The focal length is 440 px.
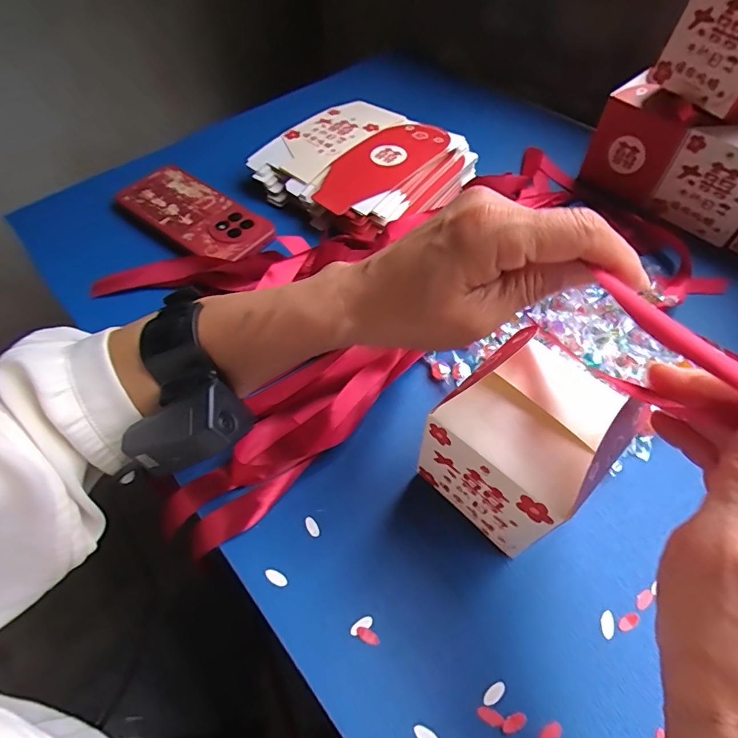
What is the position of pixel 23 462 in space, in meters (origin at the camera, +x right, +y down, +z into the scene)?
(-0.173, 0.047, 0.221)

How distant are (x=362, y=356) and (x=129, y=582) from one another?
1.120 ft

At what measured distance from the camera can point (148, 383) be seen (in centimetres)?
24.6

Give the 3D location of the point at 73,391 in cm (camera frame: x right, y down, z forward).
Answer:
(-16.0, 1.2, 23.9)

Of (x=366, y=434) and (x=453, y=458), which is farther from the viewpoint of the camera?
(x=366, y=434)

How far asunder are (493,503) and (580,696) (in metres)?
0.109

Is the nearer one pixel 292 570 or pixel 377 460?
pixel 292 570

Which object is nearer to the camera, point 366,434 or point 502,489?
point 502,489

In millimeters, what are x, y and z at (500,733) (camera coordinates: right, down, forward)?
(66, 182, 220)

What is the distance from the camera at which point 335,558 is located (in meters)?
0.267

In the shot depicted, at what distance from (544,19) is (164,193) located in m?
0.517

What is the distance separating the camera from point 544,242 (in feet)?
0.544

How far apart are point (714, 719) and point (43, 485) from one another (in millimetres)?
296

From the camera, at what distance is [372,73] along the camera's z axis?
61.4 cm

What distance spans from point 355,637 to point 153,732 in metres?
0.340

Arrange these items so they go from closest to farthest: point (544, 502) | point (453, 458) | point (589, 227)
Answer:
point (589, 227), point (544, 502), point (453, 458)

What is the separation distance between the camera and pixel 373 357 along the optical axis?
33.2cm

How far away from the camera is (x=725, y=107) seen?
1.192 ft

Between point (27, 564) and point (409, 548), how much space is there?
21.8cm

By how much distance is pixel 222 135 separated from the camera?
53.2 centimetres

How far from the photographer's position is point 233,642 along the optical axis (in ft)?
1.615

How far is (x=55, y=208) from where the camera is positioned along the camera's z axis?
461mm

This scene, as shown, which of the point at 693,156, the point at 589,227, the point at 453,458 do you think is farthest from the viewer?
the point at 693,156
